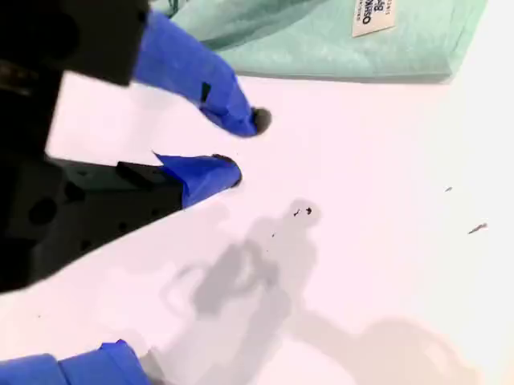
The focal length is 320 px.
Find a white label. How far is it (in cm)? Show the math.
Position in the image: (373, 16)
Edge pixels: (354, 18), (394, 18)
Span in the image = 394 - 354 = 40 px
Physical span ≈ 1.7 cm
Distance from the camera = focal length · physical span / span in the image = 320 · 1.7 / 40 = 13.6 cm
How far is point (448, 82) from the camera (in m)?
0.119
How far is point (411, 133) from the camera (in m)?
0.126
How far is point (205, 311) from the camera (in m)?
0.182
